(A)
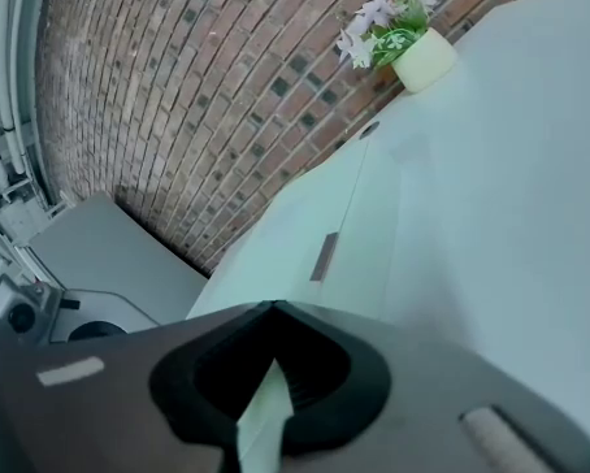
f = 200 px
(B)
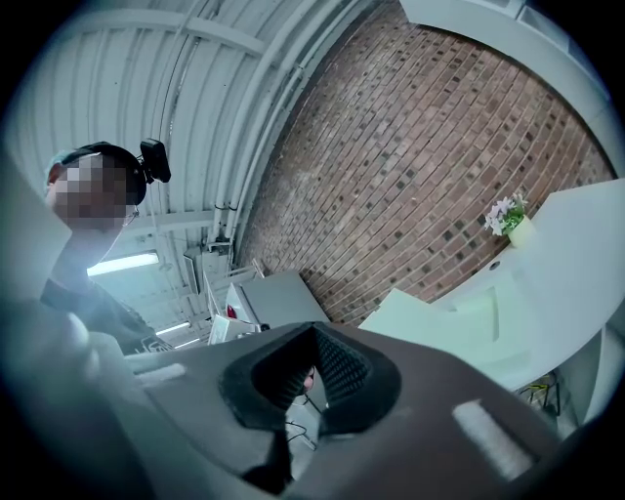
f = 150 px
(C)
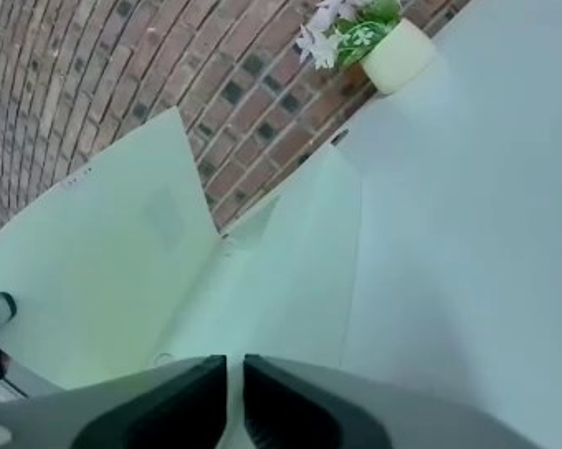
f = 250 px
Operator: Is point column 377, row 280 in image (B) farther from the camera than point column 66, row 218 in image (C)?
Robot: Yes.
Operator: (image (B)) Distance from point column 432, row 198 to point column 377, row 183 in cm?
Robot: 30.1 centimetres.
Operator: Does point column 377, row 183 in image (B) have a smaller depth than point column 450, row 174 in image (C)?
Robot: No.
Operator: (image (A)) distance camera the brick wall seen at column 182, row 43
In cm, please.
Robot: 34.3 centimetres.
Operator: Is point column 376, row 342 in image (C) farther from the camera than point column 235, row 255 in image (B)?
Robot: No.
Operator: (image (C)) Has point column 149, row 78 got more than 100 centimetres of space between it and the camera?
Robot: No.
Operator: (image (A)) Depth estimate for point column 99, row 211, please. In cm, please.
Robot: 71.4 centimetres.
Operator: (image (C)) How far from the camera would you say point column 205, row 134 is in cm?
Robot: 57.4 centimetres.
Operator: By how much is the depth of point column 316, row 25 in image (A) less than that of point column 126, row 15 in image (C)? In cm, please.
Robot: 11.8 centimetres.
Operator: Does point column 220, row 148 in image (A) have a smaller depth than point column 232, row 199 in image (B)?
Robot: Yes.
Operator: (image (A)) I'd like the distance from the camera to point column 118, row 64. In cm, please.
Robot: 37.1 centimetres.
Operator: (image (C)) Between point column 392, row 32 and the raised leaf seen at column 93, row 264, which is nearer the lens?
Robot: The raised leaf seen at column 93, row 264.
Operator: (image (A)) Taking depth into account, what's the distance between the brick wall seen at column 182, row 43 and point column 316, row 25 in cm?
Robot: 38.7 centimetres.
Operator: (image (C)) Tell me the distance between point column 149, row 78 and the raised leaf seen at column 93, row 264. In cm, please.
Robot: 54.0 centimetres.
